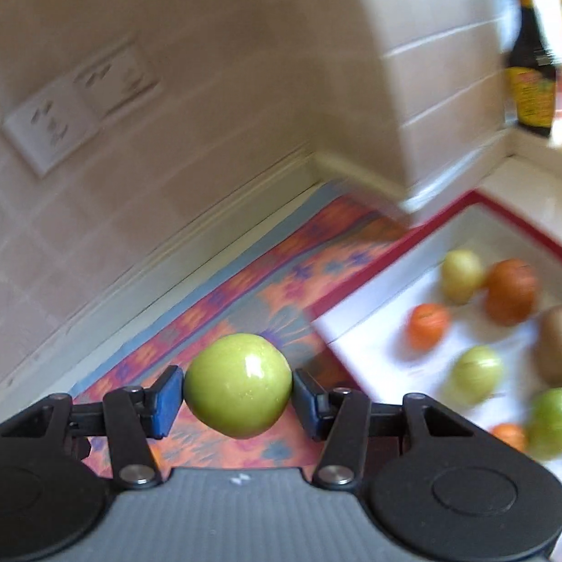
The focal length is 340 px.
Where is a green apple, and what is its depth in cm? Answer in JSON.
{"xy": [237, 384], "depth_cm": 11.9}
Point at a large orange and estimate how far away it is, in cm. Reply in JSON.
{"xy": [511, 281], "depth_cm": 21.7}
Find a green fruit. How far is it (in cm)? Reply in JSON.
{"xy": [478, 370], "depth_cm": 20.1}
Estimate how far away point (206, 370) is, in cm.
12.5
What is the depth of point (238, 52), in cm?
34.4
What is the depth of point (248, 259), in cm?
44.4
